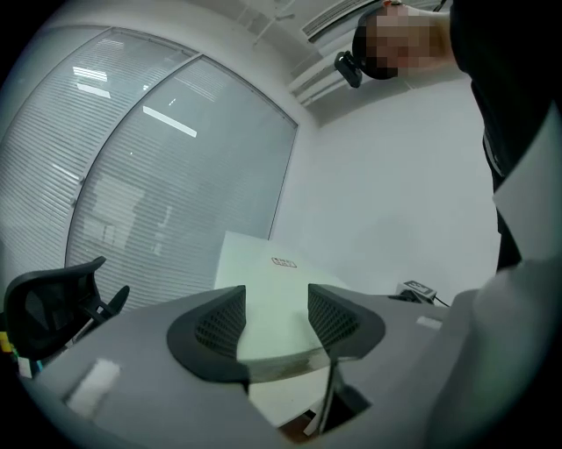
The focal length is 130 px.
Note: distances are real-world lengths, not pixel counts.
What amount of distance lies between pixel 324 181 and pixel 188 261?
107.9cm

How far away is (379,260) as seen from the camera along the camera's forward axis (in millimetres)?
591

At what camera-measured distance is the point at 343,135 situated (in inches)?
39.98

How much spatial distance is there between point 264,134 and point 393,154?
91.2 cm

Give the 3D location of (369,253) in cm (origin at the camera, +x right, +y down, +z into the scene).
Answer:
(49.1, 16.6, 64.3)

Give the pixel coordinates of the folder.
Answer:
[264,273]

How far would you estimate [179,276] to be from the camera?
0.517 metres

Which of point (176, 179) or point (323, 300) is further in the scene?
point (176, 179)

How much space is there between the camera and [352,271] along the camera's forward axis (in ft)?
2.230

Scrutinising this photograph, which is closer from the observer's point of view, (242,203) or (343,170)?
(242,203)

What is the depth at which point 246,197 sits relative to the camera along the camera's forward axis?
0.771 m

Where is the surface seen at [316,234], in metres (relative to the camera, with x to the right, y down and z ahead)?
(0.263, 0.078, 0.942)

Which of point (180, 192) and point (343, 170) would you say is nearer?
point (180, 192)

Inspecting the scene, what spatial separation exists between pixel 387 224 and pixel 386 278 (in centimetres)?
28.6

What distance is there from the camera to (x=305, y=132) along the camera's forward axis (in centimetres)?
117.2

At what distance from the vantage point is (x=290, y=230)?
98.8 cm

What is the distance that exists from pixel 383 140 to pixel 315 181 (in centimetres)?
62.8

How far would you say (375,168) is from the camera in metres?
0.740
